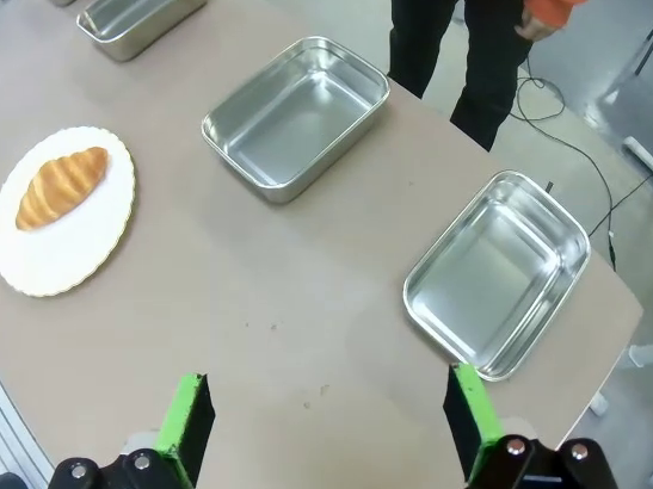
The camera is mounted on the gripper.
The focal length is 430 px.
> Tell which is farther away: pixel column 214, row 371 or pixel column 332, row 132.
pixel column 332, row 132
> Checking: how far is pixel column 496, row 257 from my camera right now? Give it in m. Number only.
0.429
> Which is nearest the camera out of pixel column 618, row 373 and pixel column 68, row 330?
pixel column 68, row 330
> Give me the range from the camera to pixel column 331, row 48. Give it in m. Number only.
0.457
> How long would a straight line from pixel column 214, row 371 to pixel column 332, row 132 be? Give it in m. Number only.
0.286
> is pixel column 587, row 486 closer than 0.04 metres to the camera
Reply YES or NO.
NO
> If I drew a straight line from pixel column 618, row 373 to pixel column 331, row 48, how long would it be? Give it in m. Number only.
1.384
